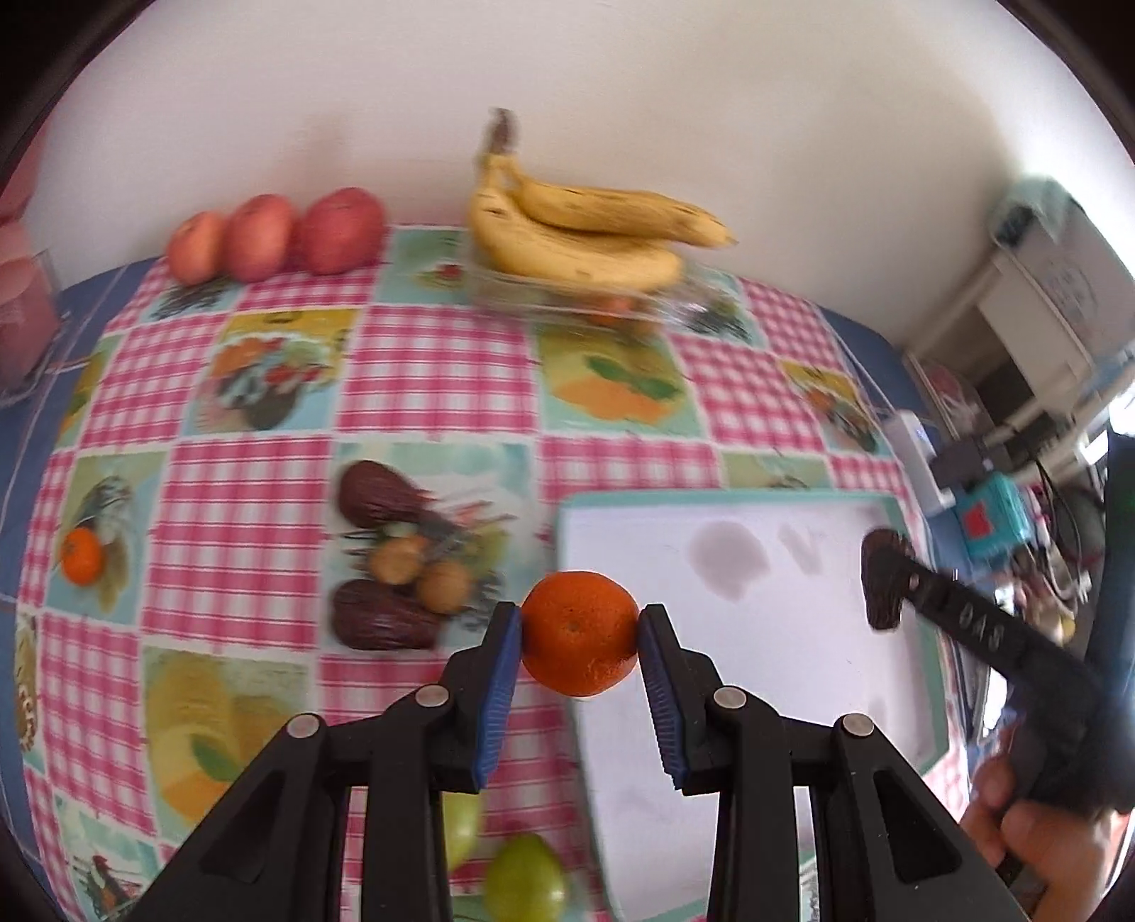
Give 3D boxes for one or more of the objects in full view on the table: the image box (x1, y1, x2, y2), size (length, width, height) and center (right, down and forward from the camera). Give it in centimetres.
1. small brown round fruit: [368, 534, 429, 587]; [3.3, 2.2, 1.8]; [-8.0, 4.9, 20.0] cm
2. small brown round fruit: [416, 560, 473, 616]; [2.5, 2.4, 1.9]; [-5.9, 6.1, 19.9] cm

